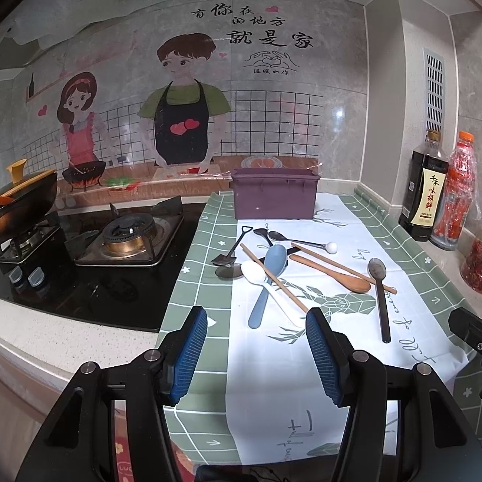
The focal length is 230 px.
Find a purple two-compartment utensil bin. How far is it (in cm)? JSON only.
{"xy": [282, 193], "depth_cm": 48.5}
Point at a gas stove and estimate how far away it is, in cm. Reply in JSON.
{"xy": [109, 266], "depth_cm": 35.0}
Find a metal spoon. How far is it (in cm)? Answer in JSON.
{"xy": [376, 268], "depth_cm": 34.2}
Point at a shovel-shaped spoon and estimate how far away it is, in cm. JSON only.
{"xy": [222, 260], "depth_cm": 38.0}
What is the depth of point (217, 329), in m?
0.260
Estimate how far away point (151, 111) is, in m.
0.523
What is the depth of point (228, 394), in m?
0.187
